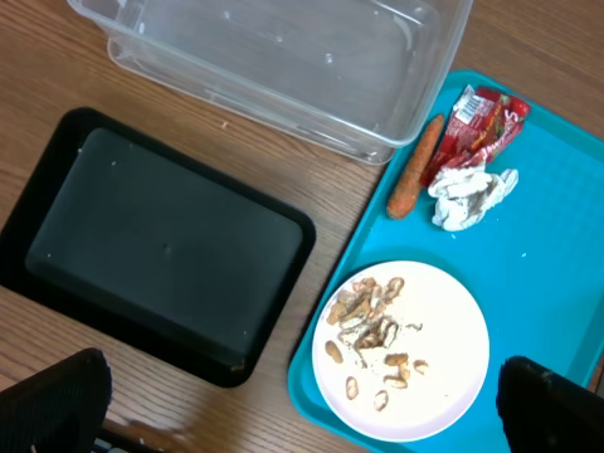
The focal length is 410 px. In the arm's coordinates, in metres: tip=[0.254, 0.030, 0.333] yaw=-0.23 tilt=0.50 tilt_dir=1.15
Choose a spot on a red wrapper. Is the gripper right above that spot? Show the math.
Red wrapper: at (485, 126)
Where the gripper would land: (271, 270)
Offset right in the picture ≈ 0.227 m
Offset up in the picture ≈ 0.155 m
Picture right, in the arm's axes = (cos(yaw), sin(yaw)) = (cos(-0.23), sin(-0.23)) = (0.974, -0.228)
Picture up, in the arm's axes = (-sin(yaw), cos(yaw)) = (0.228, 0.974)
Move = offset right × picture right + offset up × picture up = 0.227 × (0.974, -0.228) + 0.155 × (0.228, 0.974) = (0.256, 0.099) m
New position = tip + move = (0.254, 0.030) + (0.256, 0.099) = (0.510, 0.129) m
Distance to move = √(0.256² + 0.099²) = 0.274 m
Lined up (within 0.02 m)? 0.274 ≥ 0.02, so no
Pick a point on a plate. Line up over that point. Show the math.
Plate: at (434, 303)
Where the gripper would land: (271, 270)
Offset right in the picture ≈ 0.171 m
Offset up in the picture ≈ -0.035 m
Picture right, in the arm's axes = (cos(yaw), sin(yaw)) = (cos(-0.23), sin(-0.23)) = (0.974, -0.228)
Picture up, in the arm's axes = (-sin(yaw), cos(yaw)) = (0.228, 0.974)
Move = offset right × picture right + offset up × picture up = 0.171 × (0.974, -0.228) + (-0.035) × (0.228, 0.974) = (0.159, -0.073) m
New position = tip + move = (0.254, 0.030) + (0.159, -0.073) = (0.413, -0.043) m
Distance to move = √(0.159² + (-0.073)²) = 0.175 m
Already lined up (within 0.02 m)? 0.175 ≥ 0.02, so no
